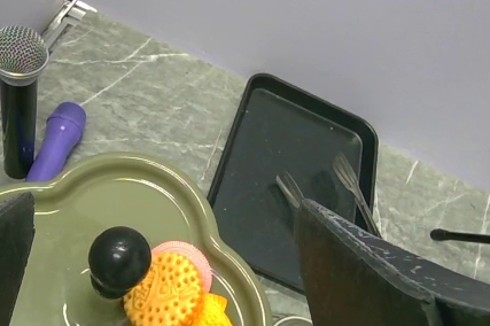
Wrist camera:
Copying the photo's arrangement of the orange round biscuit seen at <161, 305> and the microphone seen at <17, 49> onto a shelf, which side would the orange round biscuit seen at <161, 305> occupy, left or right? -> right
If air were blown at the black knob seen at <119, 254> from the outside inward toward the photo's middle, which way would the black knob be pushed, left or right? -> right
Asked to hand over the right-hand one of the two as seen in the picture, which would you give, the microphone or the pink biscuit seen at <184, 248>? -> the pink biscuit
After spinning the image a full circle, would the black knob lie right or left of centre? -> left
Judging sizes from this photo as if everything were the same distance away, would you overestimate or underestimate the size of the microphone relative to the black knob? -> underestimate
